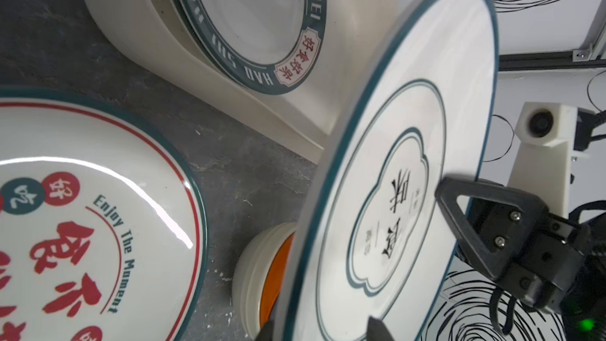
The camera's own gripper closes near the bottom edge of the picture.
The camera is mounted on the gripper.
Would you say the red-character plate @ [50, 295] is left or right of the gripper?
Going by the photo, left.
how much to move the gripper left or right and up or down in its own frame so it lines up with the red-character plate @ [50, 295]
It's 0.156 metres to the left and 0.052 metres down.
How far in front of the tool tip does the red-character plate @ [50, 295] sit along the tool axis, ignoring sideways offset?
0.061 metres.
